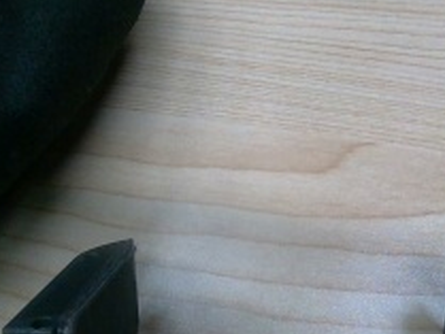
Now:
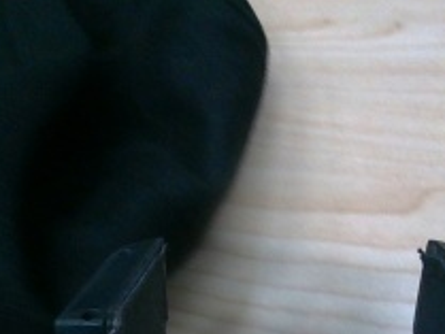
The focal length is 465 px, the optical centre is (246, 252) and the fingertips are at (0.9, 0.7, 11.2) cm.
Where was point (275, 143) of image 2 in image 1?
[162, 82]
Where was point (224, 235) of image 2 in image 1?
[81, 194]
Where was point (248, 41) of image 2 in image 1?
out of view
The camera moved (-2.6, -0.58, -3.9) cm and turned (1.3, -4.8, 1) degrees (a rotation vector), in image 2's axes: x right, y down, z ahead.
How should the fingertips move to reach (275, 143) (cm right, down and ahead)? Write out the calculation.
Same point in image 1: (162, 82)
Lens distortion: small
Without the rotation = (162, 82) rotated by (-1.3, 4.8, -1) degrees = (199, 97)
Parallax in x = 199 - 275 = -76 px
Pixels from centre = 199 - 246 = -47 px
Depth = (focal length × move right - pixels from centre × move ahead) / parallax = (465 × (-2.6) - (-47) × (-3.9)) / (-76) = (-1209 - 183.3) / (-76) = -1392.3 / (-76) = 18.3 cm
Right of the camera = (x - centre x) × depth / focal length = (275 - 246) × 18.3 / 465 = 1.1 cm
Down from the camera = (y - centre y) × depth / focal length = (143 - 252) × 18.3 / 465 = -4.3 cm
From the fingertips = (right, down, depth) - fingertips = (1.1, -4.3, 18.3) - (0.9, 0.7, 11.2) = (0.2, -5.0, 7.1) cm
Between the fingers? no
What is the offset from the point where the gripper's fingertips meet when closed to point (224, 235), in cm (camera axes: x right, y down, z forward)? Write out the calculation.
Same point in image 1: (81, 194)
Lens distortion: small
Without the rotation = (81, 194) rotated by (-1.3, 4.8, -1) degrees = (123, 209)
Parallax in x = 123 - 224 = -101 px
Pixels from centre = 123 - 246 = -123 px
Depth = (focal length × move right - pixels from centre × move ahead) / parallax = (465 × (-2.6) - (-123) × (-3.9)) / (-101) = (-1209 - 479.7) / (-101) = -1688.7 / (-101) = 16.7 cm
Right of the camera = (x - centre x) × depth / focal length = (224 - 246) × 16.7 / 465 = -0.8 cm
Down from the camera = (y - centre y) × depth / focal length = (235 - 252) × 16.7 / 465 = -0.6 cm
From the fingertips = (right, down, depth) - fingertips = (-0.8, -0.6, 16.7) - (0.9, 0.7, 11.2) = (-1.7, -1.3, 5.5) cm
Between the fingers? no
